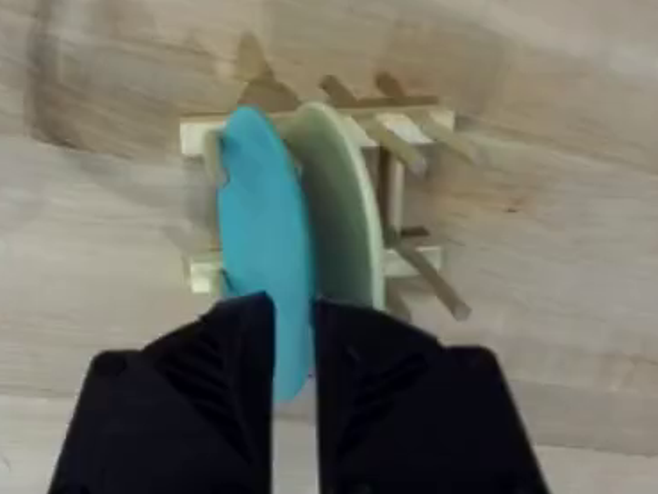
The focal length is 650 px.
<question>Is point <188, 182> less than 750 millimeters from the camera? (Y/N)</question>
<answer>Y</answer>
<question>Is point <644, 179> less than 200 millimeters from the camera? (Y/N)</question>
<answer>N</answer>
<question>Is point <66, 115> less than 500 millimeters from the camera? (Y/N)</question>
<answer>Y</answer>
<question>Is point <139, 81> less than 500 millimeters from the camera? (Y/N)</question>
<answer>Y</answer>
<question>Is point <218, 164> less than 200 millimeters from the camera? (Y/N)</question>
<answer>N</answer>
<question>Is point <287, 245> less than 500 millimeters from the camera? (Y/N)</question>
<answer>Y</answer>
